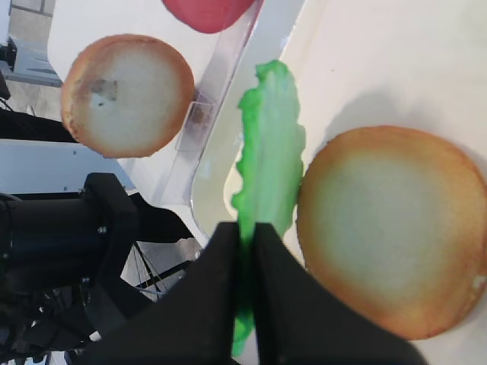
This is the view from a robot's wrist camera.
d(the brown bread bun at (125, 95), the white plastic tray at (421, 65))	18.7 centimetres
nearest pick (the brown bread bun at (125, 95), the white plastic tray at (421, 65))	the white plastic tray
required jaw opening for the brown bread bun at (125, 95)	9.0 centimetres
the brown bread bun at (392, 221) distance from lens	17.3 centimetres
